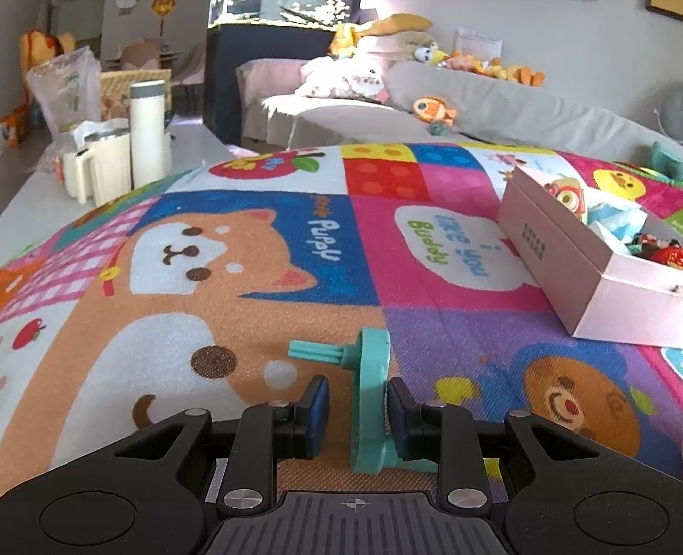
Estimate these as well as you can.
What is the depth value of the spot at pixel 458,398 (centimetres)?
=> around 17.1 cm
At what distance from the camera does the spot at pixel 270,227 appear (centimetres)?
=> around 29.7 cm
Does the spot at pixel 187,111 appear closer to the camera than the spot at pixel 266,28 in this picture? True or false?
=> false
